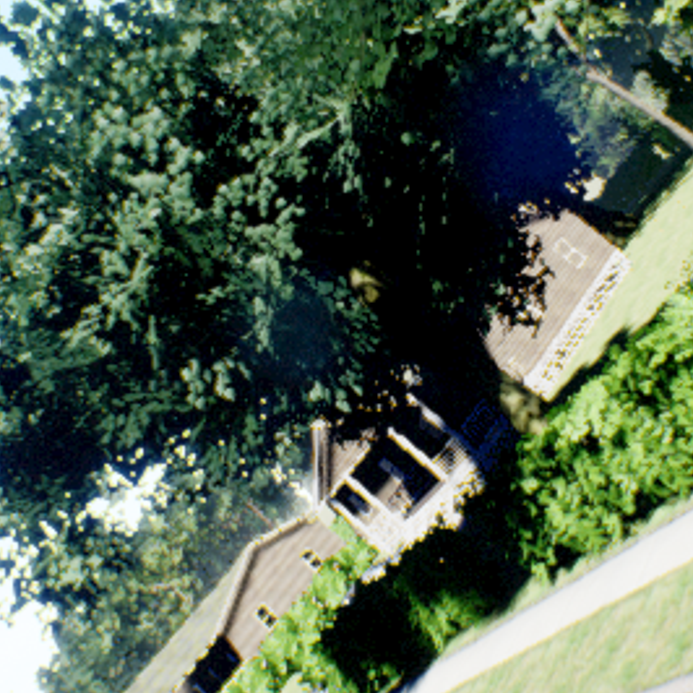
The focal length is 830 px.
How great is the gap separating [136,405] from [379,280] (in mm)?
4196

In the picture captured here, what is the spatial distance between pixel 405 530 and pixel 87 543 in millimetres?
25192

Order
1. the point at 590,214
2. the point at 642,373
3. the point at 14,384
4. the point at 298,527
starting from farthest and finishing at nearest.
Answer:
the point at 298,527, the point at 590,214, the point at 14,384, the point at 642,373

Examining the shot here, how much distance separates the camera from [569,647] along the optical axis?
12.5m

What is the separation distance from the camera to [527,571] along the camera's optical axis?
58.7 feet

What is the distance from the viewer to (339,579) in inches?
1975

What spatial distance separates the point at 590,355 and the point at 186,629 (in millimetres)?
39909

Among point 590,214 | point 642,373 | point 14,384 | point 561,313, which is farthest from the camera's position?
point 590,214

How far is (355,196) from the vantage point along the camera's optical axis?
12995 millimetres

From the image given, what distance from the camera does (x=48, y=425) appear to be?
14546 millimetres

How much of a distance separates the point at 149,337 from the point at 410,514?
29.3 metres

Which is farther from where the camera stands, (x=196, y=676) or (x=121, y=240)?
(x=196, y=676)

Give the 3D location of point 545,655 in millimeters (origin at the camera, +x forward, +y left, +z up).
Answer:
(13139, -3057, -4581)

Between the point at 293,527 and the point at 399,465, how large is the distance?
20.1 meters

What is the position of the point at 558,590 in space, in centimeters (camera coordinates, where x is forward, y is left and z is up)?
(1477, -369, -409)

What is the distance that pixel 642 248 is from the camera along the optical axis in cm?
4097

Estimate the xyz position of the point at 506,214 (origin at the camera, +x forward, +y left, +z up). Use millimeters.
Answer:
(15336, -3033, 2531)

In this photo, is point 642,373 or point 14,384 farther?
point 14,384

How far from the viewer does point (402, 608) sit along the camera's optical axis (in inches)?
769

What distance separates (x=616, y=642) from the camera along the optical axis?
11.1 metres

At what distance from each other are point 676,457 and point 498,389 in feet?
14.1

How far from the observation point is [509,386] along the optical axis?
16008mm

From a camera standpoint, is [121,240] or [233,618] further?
[233,618]
